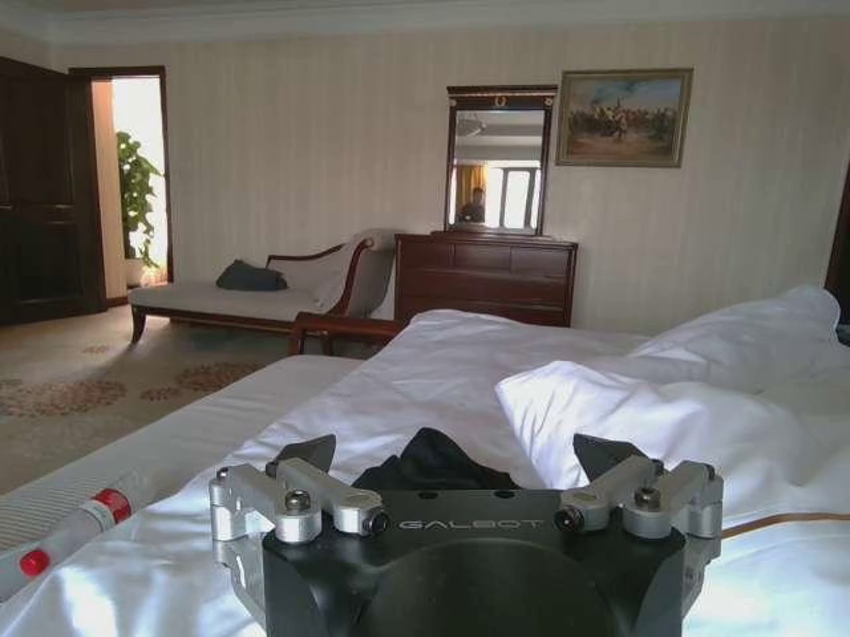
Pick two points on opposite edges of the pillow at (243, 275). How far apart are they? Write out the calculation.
Real size ≈ 43.4 cm
Opposite edges: (221, 275), (282, 275)
Size in the image = 282 − 221 = 61 px
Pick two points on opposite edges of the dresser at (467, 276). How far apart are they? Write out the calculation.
Real size ≈ 109.8 cm
Opposite edges: (396, 274), (573, 280)
Size in the image = √((573 − 396)² + (280 − 274)²) = 177 px
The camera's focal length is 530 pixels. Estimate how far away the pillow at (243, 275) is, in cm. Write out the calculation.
Distance from the camera = focal length × real size / size in the image = 530 × 43.4 / 61 = 377.1 cm
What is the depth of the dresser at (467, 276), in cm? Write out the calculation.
Distance from the camera = focal length × real size / size in the image = 530 × 109.8 / 177 = 328.8 cm
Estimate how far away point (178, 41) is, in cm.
392.8
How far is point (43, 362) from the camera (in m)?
3.12
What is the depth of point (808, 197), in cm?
313.7
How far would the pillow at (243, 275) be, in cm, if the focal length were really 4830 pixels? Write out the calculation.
Distance from the camera = focal length × real size / size in the image = 4830 × 43.4 / 61 = 3436.4 cm
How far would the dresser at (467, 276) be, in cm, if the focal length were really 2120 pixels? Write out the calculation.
Distance from the camera = focal length × real size / size in the image = 2120 × 109.8 / 177 = 1315.1 cm
